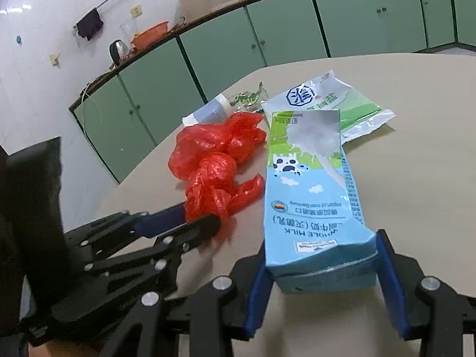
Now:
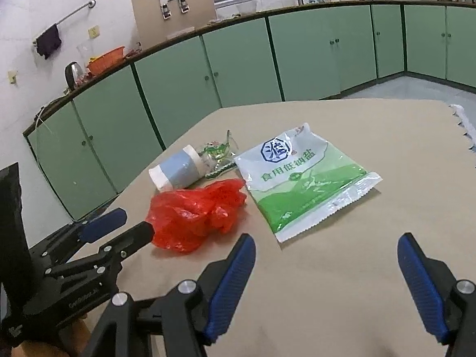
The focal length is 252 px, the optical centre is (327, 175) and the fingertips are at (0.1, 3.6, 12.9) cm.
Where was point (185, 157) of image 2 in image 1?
[216, 104]
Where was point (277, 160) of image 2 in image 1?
[301, 104]
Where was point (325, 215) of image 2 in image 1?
[334, 146]
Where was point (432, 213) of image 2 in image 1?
[445, 151]
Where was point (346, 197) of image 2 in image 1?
[357, 131]
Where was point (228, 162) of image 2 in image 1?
[256, 109]
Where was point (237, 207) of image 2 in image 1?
[254, 142]
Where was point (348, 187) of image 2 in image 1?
[361, 122]
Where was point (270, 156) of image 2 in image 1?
[295, 100]
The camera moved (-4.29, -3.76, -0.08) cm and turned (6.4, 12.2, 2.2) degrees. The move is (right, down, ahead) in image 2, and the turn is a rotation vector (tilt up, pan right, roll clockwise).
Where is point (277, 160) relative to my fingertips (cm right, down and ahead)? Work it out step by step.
In image 1: (301, 104)
Lens distortion: small
Without the rotation = (301, 104) rotated by (-6.4, -12.2, -2.2) degrees = (244, 133)
Disparity in x = 244 - 277 = -33 px
Pixels from centre = 244 - 327 = -83 px
Depth = (focal length * move right - pixels from centre * move ahead) / disparity = (252 * (-4.29) - (-83) * (-0.08)) / (-33) = (-1081.08 - 6.64) / (-33) = -1087.72 / (-33) = 33.0 cm
Right of the camera: about -6.7 cm
Down from the camera: about -2.0 cm
Offset = (right, down, depth) - fingertips = (-6.7, -2.0, 33.0) - (0.1, 3.6, 12.9) = (-6.8, -5.6, 20.1) cm
Between the fingers? no
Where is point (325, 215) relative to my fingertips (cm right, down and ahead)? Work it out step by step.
In image 1: (334, 146)
Lens distortion: small
Without the rotation = (334, 146) rotated by (-6.4, -12.2, -2.2) degrees = (279, 175)
Disparity in x = 279 - 325 = -46 px
Pixels from centre = 279 - 327 = -48 px
Depth = (focal length * move right - pixels from centre * move ahead) / disparity = (252 * (-4.29) - (-48) * (-0.08)) / (-46) = (-1081.08 - 3.84) / (-46) = -1084.92 / (-46) = 23.6 cm
Right of the camera = (x - centre x) * depth / focal length = (325 - 327) * 23.6 / 252 = -0.2 cm
Down from the camera = (y - centre y) * depth / focal length = (215 - 175) * 23.6 / 252 = 3.7 cm
Offset = (right, down, depth) - fingertips = (-0.2, 3.7, 23.6) - (0.1, 3.6, 12.9) = (-0.3, 0.1, 10.7) cm
Between the fingers? no
